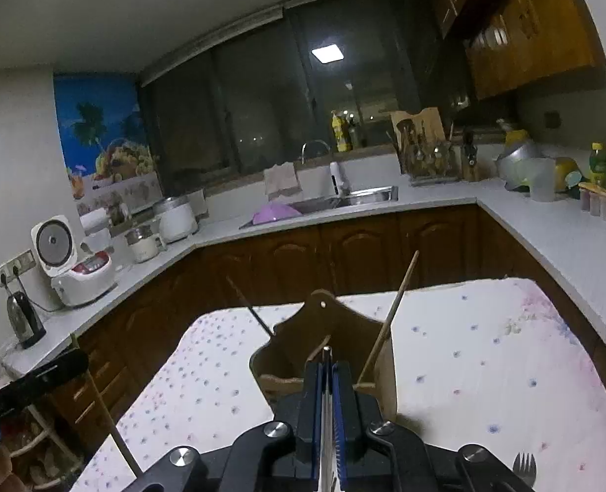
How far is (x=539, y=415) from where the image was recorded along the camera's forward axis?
0.800ft

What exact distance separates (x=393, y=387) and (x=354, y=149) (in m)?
1.650

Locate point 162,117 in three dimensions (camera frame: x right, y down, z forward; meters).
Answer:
(-1.183, -1.117, 2.217)

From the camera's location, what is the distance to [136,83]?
2074 millimetres

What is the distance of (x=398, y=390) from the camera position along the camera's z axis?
0.377 metres

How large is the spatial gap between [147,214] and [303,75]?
1.479 meters

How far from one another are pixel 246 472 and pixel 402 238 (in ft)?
4.334

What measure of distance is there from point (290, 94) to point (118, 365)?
1885 millimetres

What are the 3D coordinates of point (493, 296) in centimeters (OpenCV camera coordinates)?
(37.0, 8.7, 50.1)

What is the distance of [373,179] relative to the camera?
1.764 metres

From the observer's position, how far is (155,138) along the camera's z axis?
2.252 meters

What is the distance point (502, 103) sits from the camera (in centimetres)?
147.6

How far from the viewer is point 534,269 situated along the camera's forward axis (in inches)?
22.76

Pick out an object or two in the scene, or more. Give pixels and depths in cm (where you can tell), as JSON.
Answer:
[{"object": "thin metal chopstick", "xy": [327, 426]}, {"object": "brown wooden utensil holder", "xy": [341, 342], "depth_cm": 33.0}, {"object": "metal fork", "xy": [524, 468], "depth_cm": 19.1}]

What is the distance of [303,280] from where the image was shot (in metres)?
1.506

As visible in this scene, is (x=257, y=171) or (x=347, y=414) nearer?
(x=347, y=414)

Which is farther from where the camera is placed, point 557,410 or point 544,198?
point 544,198

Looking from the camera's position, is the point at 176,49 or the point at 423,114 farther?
the point at 176,49
